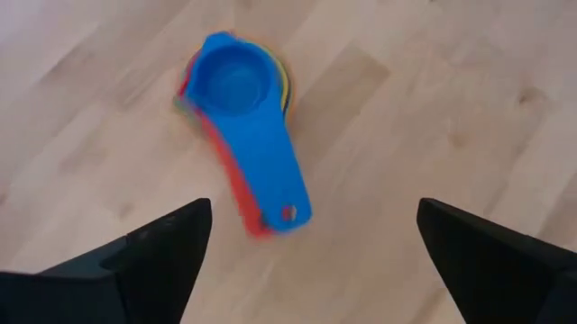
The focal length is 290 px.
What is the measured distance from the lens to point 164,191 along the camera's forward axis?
0.242 metres

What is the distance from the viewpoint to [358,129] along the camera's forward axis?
10.32 inches

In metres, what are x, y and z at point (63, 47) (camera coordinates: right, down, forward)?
(-0.205, -0.106, 0.260)

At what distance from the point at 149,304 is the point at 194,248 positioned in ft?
0.077

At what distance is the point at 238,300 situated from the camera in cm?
23.0

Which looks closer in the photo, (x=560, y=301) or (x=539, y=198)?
(x=560, y=301)

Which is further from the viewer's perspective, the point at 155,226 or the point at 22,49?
the point at 22,49

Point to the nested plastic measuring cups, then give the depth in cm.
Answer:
(243, 135), 18.2 cm

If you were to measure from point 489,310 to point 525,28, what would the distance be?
0.335m

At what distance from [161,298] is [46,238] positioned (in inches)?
8.99

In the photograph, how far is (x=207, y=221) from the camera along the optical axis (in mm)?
100

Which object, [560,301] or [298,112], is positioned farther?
[298,112]

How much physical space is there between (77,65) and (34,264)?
170 millimetres

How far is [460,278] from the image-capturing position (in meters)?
0.086

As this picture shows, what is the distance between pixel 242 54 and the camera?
196 mm

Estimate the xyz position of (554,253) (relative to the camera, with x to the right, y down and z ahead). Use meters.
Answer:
(0.059, 0.020, 0.065)

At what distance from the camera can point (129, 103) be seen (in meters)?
0.254

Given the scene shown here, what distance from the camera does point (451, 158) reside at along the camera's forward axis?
262 mm
